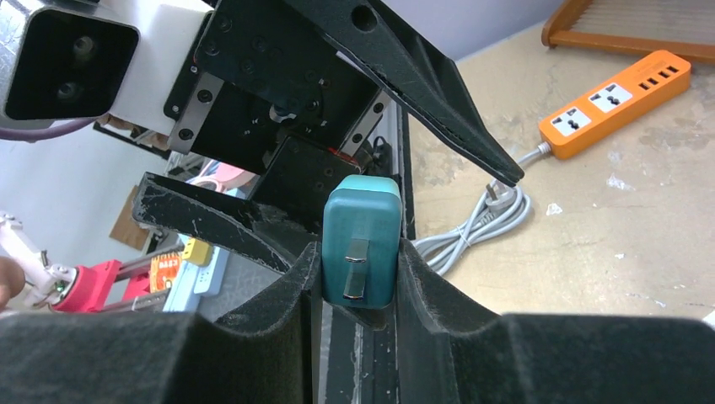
| the orange power strip physical width (m) | 0.06 |
| farther item, the orange power strip vs the plug located at [363, 206] | orange power strip |
| the orange power strip located at [653, 80] / the plug located at [363, 206] distance (m) | 0.46 |
| the metal prong located at [356, 256] z distance from camera (m) | 0.12 |
